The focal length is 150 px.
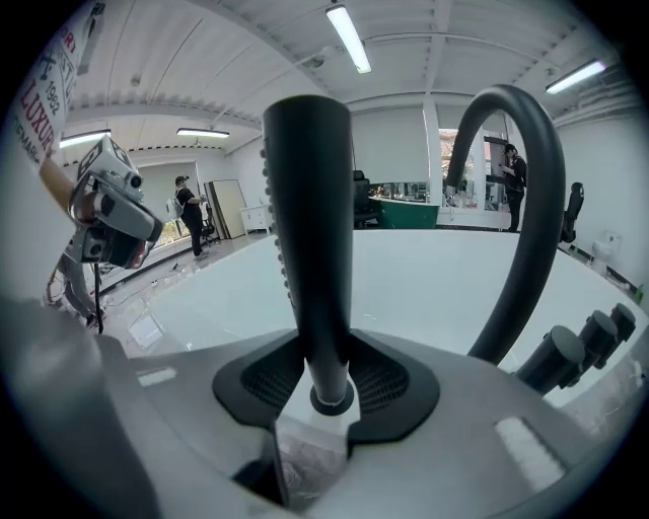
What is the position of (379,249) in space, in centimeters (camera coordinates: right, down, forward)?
(23.4, -3.0, 67.5)

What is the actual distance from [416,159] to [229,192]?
4.710m

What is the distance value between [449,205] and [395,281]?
289.4cm

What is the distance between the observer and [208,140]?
8.995 feet

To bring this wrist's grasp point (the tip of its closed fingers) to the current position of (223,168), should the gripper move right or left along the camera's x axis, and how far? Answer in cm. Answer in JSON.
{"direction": "left", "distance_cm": 317.3}

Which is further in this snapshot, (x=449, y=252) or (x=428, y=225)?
(x=428, y=225)

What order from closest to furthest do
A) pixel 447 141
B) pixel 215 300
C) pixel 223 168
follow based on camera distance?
pixel 215 300 → pixel 447 141 → pixel 223 168

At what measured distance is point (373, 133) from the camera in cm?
242.4

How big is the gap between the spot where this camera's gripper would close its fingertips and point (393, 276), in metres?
0.591

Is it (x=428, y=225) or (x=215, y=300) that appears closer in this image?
(x=215, y=300)

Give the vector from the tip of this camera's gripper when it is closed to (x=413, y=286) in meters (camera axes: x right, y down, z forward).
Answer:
(0.362, 0.073, 0.479)

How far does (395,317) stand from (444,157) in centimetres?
315.4

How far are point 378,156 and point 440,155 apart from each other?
3.829ft

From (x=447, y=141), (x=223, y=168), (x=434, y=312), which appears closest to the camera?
(x=434, y=312)

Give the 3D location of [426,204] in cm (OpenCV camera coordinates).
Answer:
(150.7, -80.6, 204.6)

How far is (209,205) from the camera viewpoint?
3.529 metres

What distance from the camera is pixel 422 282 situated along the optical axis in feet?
1.881

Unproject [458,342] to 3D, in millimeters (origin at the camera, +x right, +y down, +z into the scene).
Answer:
(530, 350, 456)

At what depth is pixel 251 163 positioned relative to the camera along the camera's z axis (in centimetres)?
352.6

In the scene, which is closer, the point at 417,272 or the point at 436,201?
the point at 417,272

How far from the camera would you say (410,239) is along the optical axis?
0.644 meters

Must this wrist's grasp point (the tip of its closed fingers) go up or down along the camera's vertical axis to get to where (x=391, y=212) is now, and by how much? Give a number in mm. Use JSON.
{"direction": "up", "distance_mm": 735}

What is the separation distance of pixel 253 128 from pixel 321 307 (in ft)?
13.757

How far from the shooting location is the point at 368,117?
2306 millimetres

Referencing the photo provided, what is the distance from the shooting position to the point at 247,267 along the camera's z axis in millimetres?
585

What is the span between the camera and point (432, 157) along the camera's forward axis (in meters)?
2.139

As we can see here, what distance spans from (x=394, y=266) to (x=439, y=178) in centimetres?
277.9
